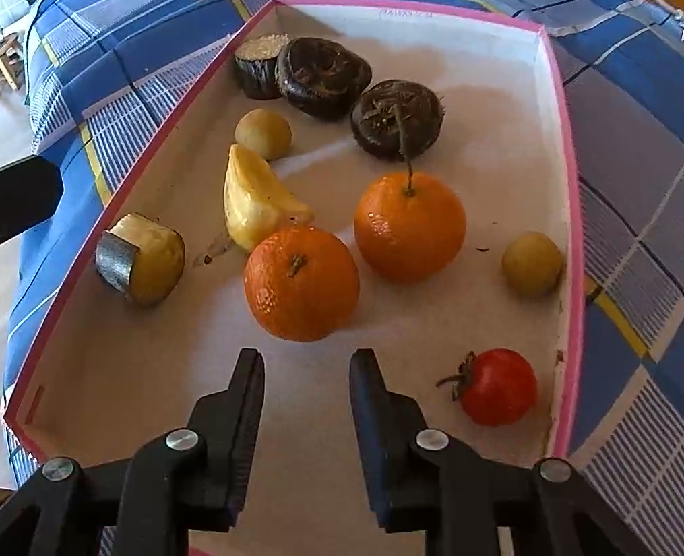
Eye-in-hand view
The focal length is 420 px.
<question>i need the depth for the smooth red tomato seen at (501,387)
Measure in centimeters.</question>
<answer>~12.0 centimeters</answer>
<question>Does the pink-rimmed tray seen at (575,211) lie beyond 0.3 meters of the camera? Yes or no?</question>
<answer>No</answer>
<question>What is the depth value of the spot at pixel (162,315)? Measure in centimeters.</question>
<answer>~16.3 centimeters</answer>
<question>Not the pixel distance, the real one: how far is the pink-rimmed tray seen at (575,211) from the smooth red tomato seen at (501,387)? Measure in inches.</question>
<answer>~2.9 inches</answer>
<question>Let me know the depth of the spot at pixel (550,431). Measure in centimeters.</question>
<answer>~11.5 centimeters</answer>
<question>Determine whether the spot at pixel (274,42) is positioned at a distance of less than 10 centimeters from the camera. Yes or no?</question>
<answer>No</answer>
